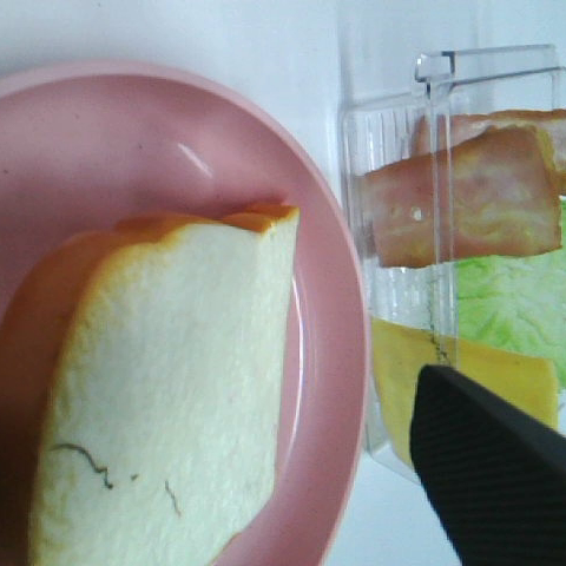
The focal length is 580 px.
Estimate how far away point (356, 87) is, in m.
0.270
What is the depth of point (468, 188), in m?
0.221
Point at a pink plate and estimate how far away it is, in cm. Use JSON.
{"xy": [53, 152], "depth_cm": 15.9}
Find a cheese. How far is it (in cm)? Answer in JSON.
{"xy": [525, 380], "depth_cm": 22.8}
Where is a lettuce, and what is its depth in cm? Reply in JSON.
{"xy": [519, 303], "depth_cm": 33.9}
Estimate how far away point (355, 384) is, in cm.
24.3
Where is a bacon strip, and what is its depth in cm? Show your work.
Location: (506, 203)
Edge pixels: (453, 148), (467, 256)
Apparent size = √((467 - 453)² + (256 - 148)²) = 109 px
True size ≈ 4.2 cm
Depth = focal length · true size / apparent size = 580 · 4.2 / 109 = 22.3 cm
